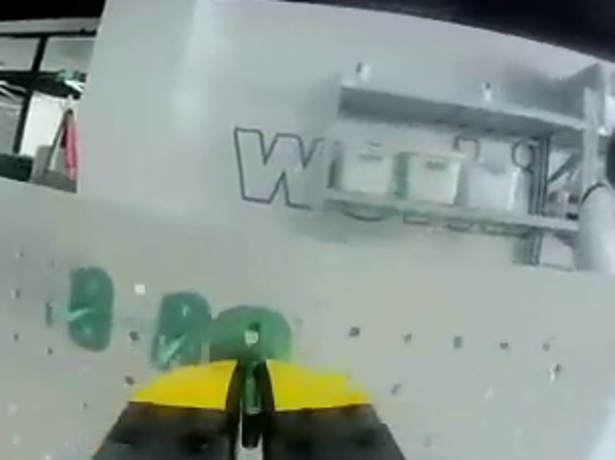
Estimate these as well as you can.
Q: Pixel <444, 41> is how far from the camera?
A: 2.5 meters
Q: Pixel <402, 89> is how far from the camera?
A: 2.1 meters
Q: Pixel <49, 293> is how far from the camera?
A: 0.2 meters
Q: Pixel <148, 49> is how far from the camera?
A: 2.5 meters
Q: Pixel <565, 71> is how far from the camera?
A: 2.5 meters
